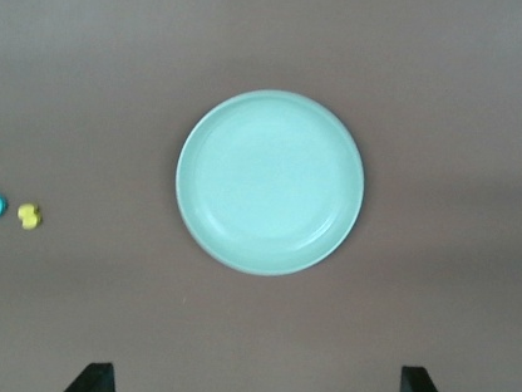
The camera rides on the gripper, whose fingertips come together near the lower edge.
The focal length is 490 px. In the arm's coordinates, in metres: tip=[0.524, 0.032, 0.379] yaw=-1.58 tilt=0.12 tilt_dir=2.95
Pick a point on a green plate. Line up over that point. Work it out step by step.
Green plate: at (269, 184)
Where the gripper would land: (288, 173)
Gap right in the picture ≈ -0.021 m
Gap up in the picture ≈ -0.011 m
Picture right, in the arm's axes = (cos(yaw), sin(yaw)) = (cos(-1.58), sin(-1.58)) = (-0.009, -1.000)
Picture up, in the arm's axes = (-sin(yaw), cos(yaw)) = (1.000, -0.009)
Move = gap right × picture right + gap up × picture up = -0.021 × (-0.009, -1.000) + (-0.011) × (1.000, -0.009) = (-0.011, 0.021) m
Goal = tip + move = (0.524, 0.032) + (-0.011, 0.021) = (0.513, 0.053) m
Distance to move = √((-0.011)² + 0.021²) = 0.024 m
Lined up to begin with (within 0.02 m)? 0.024 ≥ 0.02, so no
